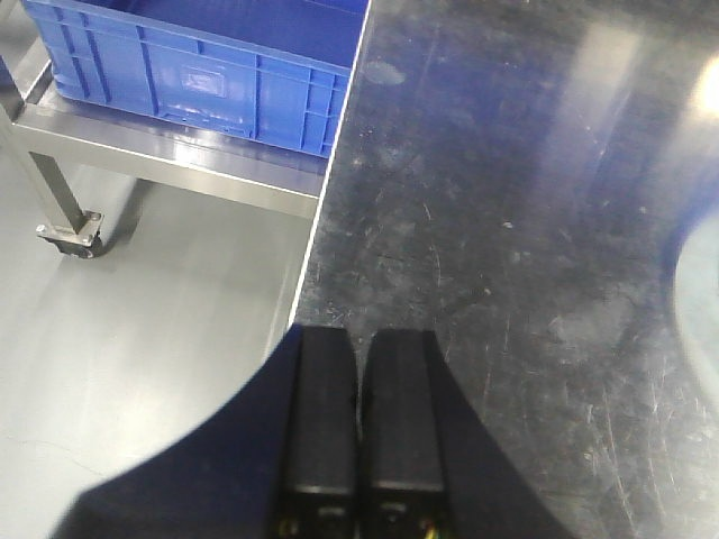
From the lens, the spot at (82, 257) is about 110 cm away.
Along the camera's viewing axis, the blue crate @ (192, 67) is 67 cm out.
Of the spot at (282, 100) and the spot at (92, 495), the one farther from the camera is the spot at (282, 100).
